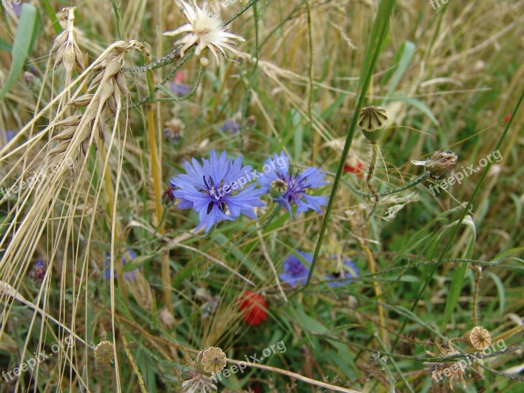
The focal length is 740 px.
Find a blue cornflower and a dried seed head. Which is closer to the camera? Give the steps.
Blue cornflower: at (217, 190), depth ≈ 34.0 cm
Dried seed head: at (67, 46), depth ≈ 30.9 cm
Comparison: 30.9 < 34.0
Answer: dried seed head
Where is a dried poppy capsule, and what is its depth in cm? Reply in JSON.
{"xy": [373, 122], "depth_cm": 31.0}
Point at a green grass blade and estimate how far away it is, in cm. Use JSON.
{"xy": [458, 276], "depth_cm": 37.2}
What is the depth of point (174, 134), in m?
0.480
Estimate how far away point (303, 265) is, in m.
0.453
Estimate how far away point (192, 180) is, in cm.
33.6
